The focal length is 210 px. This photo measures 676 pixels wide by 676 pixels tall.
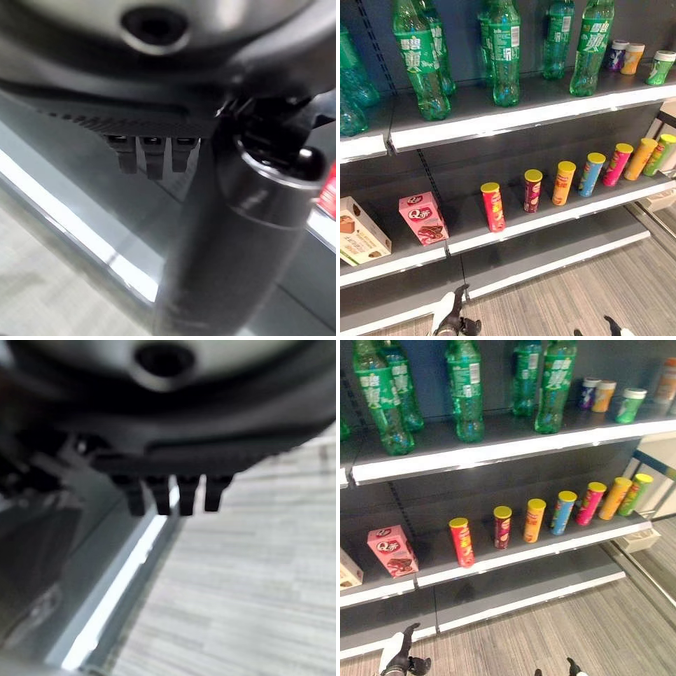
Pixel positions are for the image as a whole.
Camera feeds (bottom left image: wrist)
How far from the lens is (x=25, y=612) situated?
8.2 cm

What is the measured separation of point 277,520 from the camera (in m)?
0.764

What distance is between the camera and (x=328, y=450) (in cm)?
93.1

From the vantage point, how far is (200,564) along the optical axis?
784 millimetres

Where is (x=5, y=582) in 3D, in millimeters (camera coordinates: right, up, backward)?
(-52, -24, -72)

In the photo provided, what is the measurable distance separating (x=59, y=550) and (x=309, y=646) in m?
0.594

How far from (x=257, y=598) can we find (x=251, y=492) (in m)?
0.535

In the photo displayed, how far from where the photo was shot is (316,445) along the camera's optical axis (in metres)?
1.011

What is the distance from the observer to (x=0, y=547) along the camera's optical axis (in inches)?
2.67

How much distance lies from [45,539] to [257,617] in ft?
2.026

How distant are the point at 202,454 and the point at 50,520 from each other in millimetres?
55

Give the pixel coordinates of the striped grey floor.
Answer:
[299,571]

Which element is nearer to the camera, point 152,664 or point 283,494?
point 152,664

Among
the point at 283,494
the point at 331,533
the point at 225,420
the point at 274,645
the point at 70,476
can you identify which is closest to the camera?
the point at 225,420

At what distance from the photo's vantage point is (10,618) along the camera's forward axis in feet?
0.256

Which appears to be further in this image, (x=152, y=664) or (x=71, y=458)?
(x=152, y=664)

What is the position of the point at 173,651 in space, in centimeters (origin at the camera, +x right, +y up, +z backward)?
(1.6, -40.5, -58.6)

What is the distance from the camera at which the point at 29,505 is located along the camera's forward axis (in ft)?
0.230
